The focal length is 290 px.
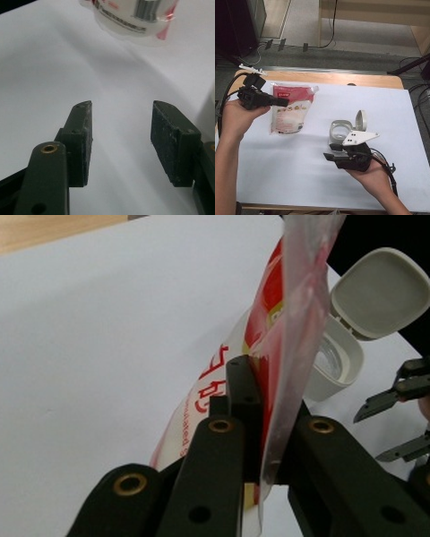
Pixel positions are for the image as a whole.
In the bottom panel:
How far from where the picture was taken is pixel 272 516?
0.926ft

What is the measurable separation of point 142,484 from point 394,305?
283 millimetres

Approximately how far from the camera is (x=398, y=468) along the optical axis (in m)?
0.38

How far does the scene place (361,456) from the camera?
0.06 m

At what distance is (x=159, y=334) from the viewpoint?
0.33 m

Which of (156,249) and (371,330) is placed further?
(156,249)

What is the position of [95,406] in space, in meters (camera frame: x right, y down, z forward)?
(-0.106, 0.027, 0.264)

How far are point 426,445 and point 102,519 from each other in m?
0.27

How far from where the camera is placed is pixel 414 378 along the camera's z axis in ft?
0.86

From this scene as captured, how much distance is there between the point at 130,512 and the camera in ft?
0.18

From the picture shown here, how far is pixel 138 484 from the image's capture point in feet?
0.20

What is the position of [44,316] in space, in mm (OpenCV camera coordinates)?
(-163, -57, 283)

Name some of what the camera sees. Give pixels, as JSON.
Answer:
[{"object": "pouch", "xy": [295, 316]}]

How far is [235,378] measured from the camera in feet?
0.33

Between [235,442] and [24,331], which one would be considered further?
[24,331]

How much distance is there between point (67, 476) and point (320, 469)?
226 millimetres

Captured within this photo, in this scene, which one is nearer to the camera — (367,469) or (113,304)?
(367,469)

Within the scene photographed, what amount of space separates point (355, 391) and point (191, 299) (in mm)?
262
